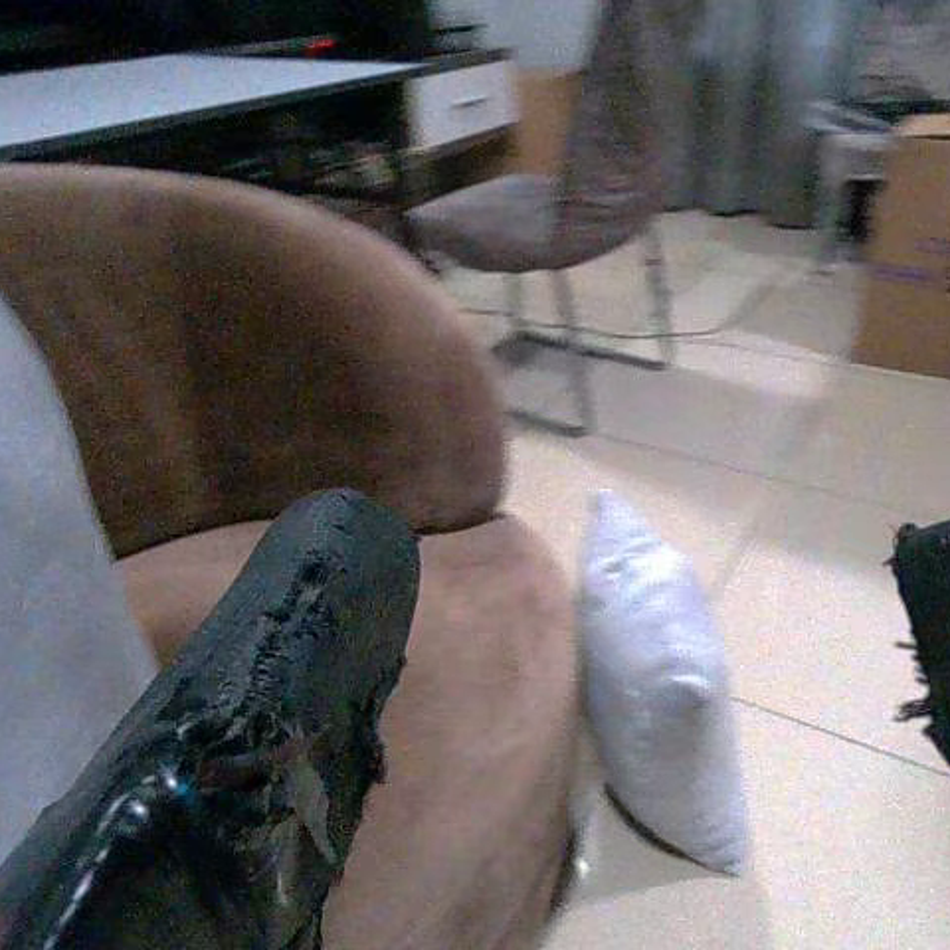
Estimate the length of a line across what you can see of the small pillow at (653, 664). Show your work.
True size ≈ 38.3 cm
Endpoints: (631, 507), (680, 850)
Apparent size = √((680 - 631)² + (850 - 507)²) = 346 px
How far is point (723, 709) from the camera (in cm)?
74.4
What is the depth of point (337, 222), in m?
0.800
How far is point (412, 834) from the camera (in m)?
0.547
